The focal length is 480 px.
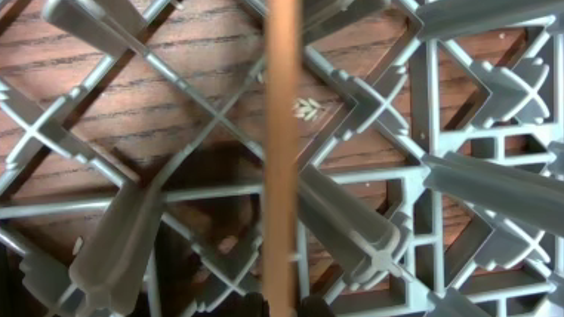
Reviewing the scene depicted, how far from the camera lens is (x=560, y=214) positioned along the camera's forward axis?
11.0cm

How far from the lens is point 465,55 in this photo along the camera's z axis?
0.558 feet

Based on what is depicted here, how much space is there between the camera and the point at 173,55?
168mm

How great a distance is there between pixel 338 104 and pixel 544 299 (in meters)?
0.11

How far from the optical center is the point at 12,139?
6.35 inches

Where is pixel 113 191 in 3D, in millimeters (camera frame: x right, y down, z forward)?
(-59, 11, 168)

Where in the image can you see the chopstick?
[283,102]

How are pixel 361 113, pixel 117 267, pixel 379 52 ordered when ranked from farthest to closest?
pixel 379 52 → pixel 361 113 → pixel 117 267

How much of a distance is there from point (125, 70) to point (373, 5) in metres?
0.10

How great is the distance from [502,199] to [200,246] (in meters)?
0.09

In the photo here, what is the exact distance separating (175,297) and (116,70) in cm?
8.2

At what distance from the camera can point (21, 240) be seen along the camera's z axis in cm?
15.3

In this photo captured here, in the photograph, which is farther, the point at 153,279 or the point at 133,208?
the point at 153,279

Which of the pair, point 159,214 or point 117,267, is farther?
point 159,214

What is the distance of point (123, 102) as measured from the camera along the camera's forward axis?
16.6cm

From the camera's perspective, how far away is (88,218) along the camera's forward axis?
16.8cm

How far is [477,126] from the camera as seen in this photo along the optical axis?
0.17 m

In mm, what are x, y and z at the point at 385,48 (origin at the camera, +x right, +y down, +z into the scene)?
(40, -42, 182)
